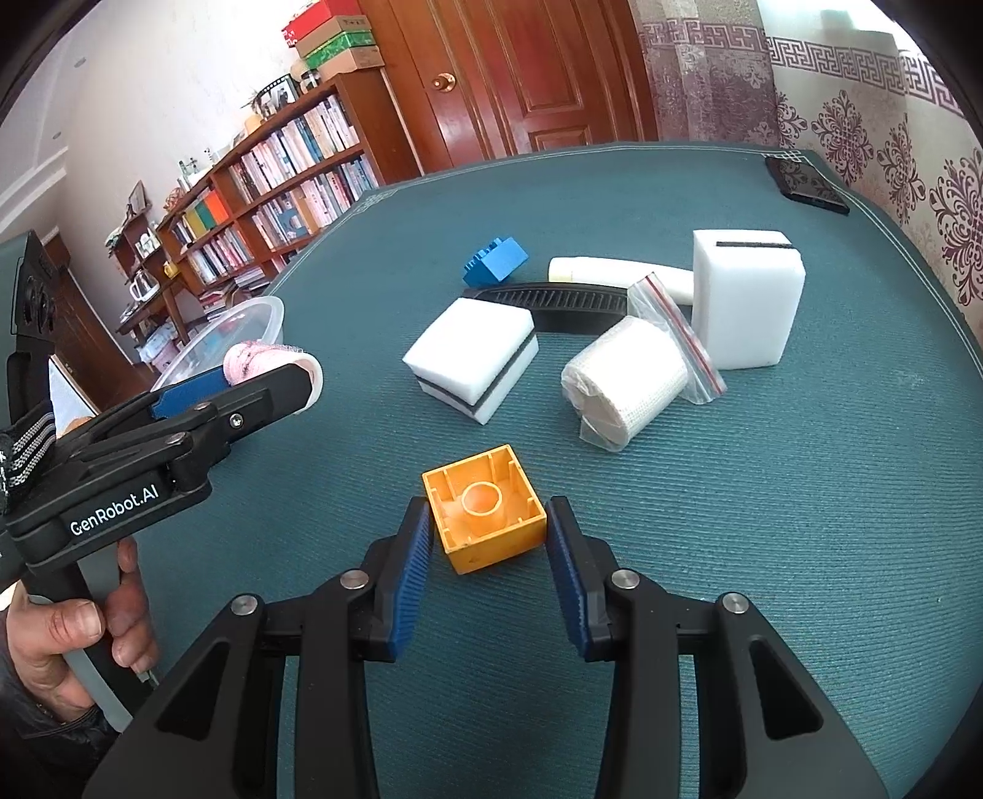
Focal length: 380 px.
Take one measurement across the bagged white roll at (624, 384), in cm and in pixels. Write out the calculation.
Actual span ≈ 3.6 cm
Edge pixels: (587, 346), (655, 416)
Span in the image = √((655 − 587)² + (416 − 346)²) = 98 px
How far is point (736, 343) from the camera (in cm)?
13.6
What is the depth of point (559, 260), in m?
0.204
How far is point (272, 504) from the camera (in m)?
0.183
